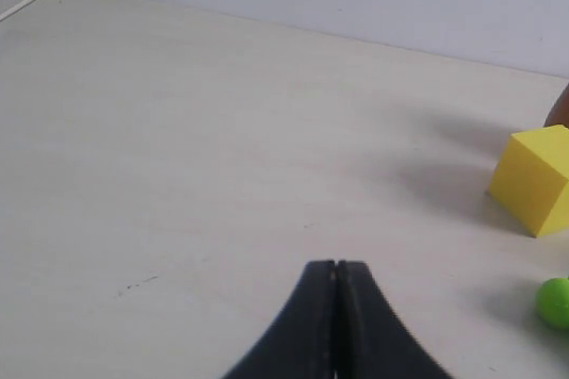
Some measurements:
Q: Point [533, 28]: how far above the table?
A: about 5.3 cm
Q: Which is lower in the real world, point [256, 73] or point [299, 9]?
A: point [256, 73]
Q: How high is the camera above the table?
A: about 25.9 cm
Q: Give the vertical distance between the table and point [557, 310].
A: about 2.0 cm
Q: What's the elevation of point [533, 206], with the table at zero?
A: about 2.2 cm
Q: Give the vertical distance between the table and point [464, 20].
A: about 4.8 cm
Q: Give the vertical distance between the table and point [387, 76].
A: about 0.0 cm
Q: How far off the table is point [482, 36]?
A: about 3.2 cm
